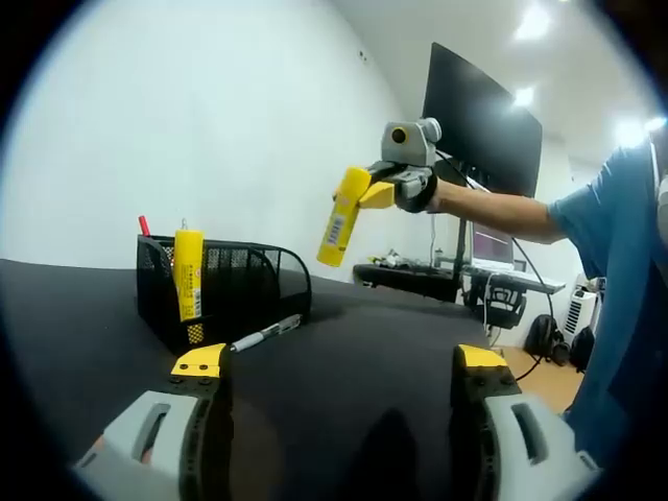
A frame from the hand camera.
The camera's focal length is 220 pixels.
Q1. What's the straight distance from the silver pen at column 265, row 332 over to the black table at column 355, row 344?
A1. ~10.7 cm

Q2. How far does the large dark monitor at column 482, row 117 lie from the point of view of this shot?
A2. ~49.3 cm

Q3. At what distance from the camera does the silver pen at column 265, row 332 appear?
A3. ~23.0 cm

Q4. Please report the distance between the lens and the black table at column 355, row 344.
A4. ~24.9 cm

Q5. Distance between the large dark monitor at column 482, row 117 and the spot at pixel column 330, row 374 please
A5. ~77.9 cm

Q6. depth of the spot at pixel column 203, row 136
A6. ~48.4 cm

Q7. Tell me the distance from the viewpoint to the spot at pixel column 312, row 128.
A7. ~88.0 cm

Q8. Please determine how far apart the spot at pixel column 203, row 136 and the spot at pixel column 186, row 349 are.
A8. ~58.8 cm

